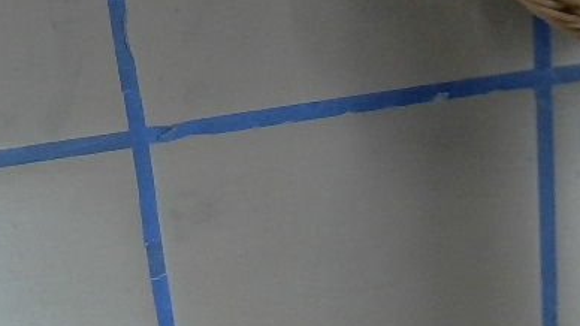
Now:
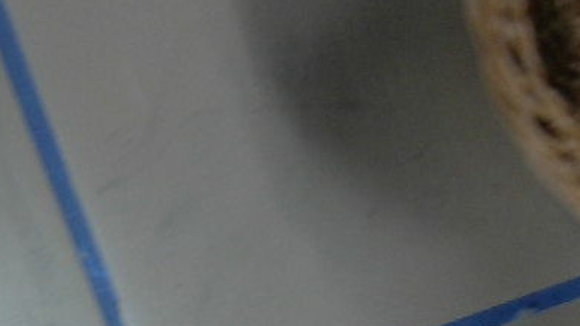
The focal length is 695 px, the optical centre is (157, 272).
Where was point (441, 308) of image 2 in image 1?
[377, 78]
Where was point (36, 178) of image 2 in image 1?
out of view
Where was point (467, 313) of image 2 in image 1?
[396, 86]
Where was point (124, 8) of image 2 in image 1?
out of view
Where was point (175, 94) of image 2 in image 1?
out of view
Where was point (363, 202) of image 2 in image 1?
out of view
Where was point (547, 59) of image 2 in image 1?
out of view
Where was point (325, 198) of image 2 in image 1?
out of view
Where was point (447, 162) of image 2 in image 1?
out of view
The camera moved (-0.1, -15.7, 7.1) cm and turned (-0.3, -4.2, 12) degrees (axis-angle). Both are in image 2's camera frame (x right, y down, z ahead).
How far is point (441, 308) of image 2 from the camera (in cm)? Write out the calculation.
Match in image 1: (377, 78)
Lens distortion: small
Corrected for the turn = (377, 78) rotated by (0.3, 4.2, -12) degrees = (387, 21)
Disparity in y = 21 - 308 = -287 px
Pixels from centre = 21 - 272 = -251 px
Depth = (focal length * move down - pixels from centre * move ahead) / disparity = (695 * (-15.7) - (-251) * 7.1) / (-287) = (-10911.5 - (-1782.1)) / (-287) = -9129.4 / (-287) = 31.8 cm
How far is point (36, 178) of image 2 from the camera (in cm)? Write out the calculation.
Match in image 1: out of view, so can't triangulate
Depth ~ 30.7 cm
